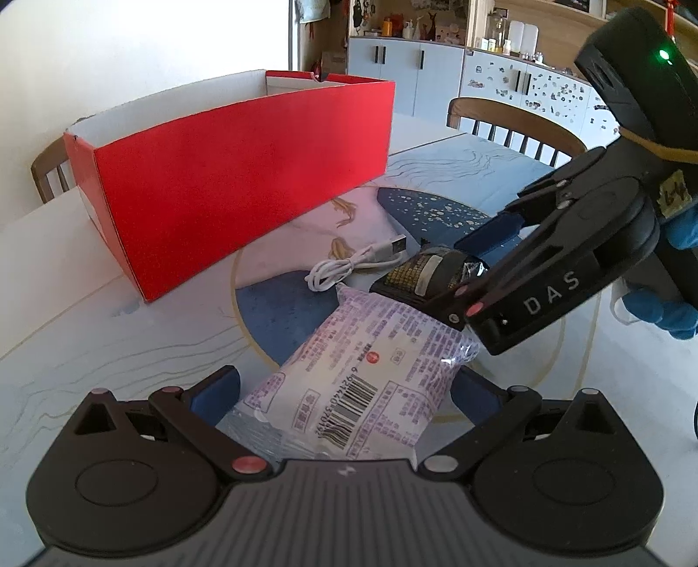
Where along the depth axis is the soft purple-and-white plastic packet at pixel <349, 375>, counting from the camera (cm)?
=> Approximately 12 centimeters
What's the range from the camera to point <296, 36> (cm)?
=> Approximately 230 centimeters
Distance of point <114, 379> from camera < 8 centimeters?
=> No
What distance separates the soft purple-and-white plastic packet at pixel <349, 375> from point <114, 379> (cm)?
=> Approximately 14 centimeters
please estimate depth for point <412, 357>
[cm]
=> Approximately 12 centimeters
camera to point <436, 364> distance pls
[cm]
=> Approximately 12 centimeters
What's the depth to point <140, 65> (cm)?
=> Approximately 71 centimeters
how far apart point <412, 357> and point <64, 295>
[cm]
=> Approximately 26 centimeters
